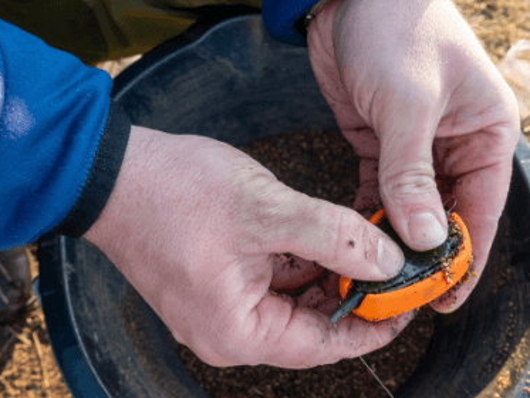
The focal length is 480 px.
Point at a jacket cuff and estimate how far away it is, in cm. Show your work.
Location: (98, 175)
Opposite edges: (73, 236), (125, 114)
Size in pixels = √((125 − 73)² + (236 − 114)²) = 133 px
True size ≈ 5.9 cm
Distance = focal length × true size / size in pixels = 480 × 5.9 / 133 = 21.3 cm
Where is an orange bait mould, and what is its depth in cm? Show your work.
Location: (411, 277)
Opposite edges: (331, 320), (471, 242)
Size in pixels = √((471 − 331)² + (320 − 242)²) = 160 px
True size ≈ 7.3 cm
Distance = focal length × true size / size in pixels = 480 × 7.3 / 160 = 21.9 cm
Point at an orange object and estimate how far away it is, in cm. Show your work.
Location: (415, 289)
Opposite edges: (354, 313), (471, 252)
Size in pixels = √((471 − 354)² + (313 − 252)²) = 132 px
True size ≈ 6.0 cm
Distance = focal length × true size / size in pixels = 480 × 6.0 / 132 = 21.8 cm
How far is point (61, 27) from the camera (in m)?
0.302
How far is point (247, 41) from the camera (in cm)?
30.5
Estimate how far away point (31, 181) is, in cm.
19.7
